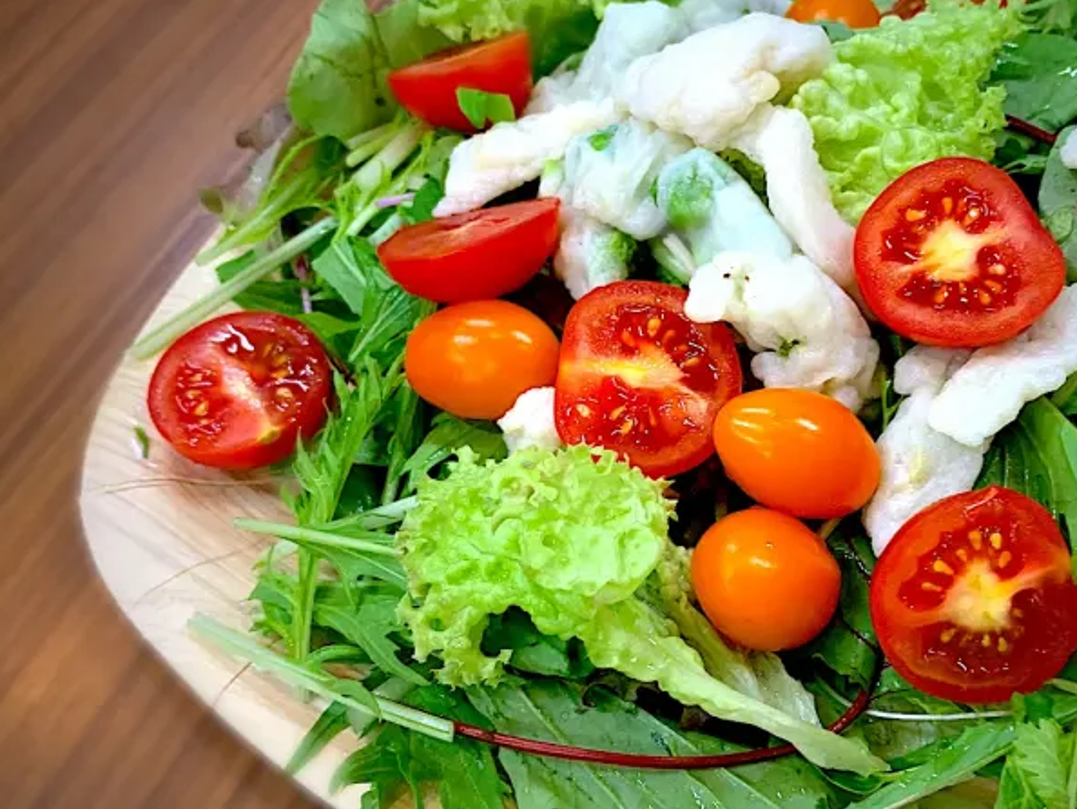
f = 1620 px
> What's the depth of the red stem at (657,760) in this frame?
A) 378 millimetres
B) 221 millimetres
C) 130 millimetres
B) 221 millimetres
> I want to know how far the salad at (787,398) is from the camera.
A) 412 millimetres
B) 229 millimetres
B) 229 millimetres
